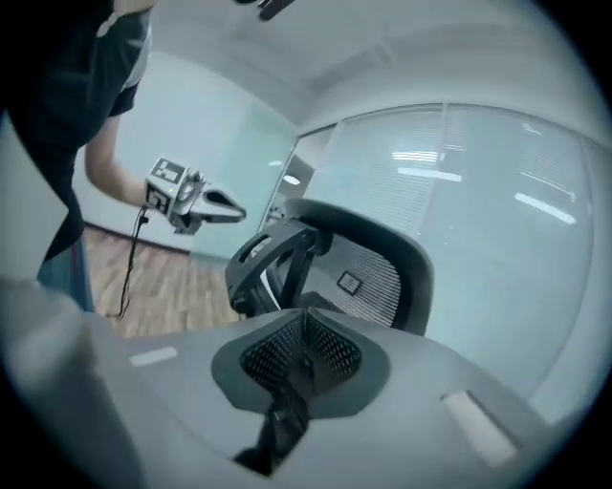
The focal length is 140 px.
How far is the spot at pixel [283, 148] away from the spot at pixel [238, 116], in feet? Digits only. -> 2.6
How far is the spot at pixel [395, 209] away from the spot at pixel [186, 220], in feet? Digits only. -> 3.2
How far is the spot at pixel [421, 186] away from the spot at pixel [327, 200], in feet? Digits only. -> 2.5
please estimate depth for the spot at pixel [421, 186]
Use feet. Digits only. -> 2.3
